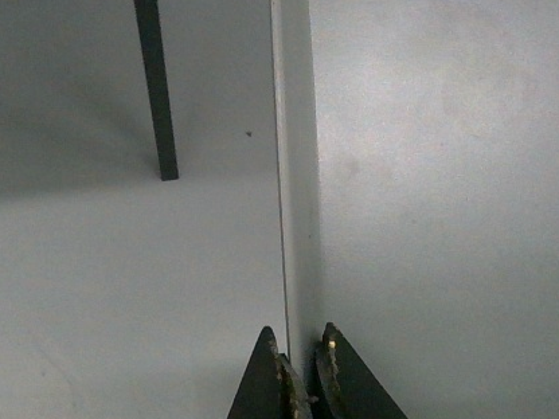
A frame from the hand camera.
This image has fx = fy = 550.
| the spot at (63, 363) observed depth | 89 cm |
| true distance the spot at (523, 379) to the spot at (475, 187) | 4 cm |
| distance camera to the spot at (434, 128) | 12 cm |
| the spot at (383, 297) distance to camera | 11 cm |
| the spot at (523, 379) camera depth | 11 cm |
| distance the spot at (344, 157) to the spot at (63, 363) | 90 cm |
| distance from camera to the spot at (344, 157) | 12 cm |
